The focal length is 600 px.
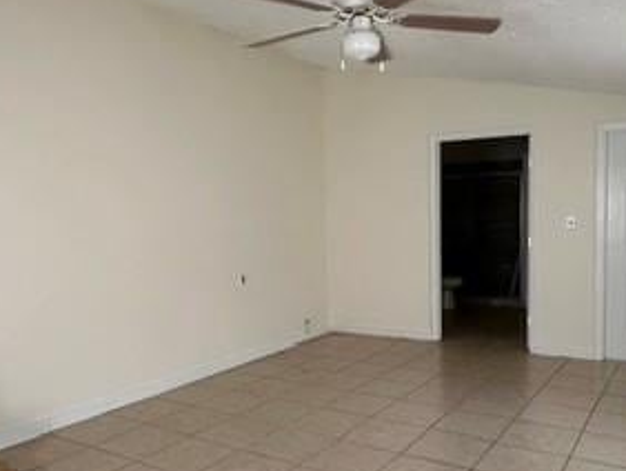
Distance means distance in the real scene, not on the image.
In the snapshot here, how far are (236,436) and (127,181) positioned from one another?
74.1 inches

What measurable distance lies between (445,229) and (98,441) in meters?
5.80

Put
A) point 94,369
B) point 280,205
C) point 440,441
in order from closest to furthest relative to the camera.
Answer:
point 440,441 → point 94,369 → point 280,205

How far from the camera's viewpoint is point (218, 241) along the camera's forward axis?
4.91 meters

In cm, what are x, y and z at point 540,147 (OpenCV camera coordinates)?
(198, -75, 512)

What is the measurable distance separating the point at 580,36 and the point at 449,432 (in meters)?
2.31

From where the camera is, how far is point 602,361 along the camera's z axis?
493 cm

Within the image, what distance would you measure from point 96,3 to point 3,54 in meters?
0.77

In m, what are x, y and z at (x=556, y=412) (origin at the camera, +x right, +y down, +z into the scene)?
(1.58, 1.15, 3.76)

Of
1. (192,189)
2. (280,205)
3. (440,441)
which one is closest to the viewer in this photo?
(440,441)

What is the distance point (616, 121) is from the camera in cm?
479

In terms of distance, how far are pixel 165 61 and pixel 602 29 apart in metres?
2.93

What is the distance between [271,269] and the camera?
5.50 metres

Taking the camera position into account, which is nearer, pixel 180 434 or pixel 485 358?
pixel 180 434

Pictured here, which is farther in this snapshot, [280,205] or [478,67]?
[280,205]

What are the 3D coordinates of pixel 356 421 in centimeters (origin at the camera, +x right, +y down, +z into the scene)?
(28, 118, 373)

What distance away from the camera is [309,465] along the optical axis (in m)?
3.10

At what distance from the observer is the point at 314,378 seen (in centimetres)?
468

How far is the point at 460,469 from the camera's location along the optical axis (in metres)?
2.98

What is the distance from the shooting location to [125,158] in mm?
4166

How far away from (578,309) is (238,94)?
343cm

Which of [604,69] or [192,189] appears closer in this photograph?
[604,69]

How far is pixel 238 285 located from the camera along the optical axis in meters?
5.13
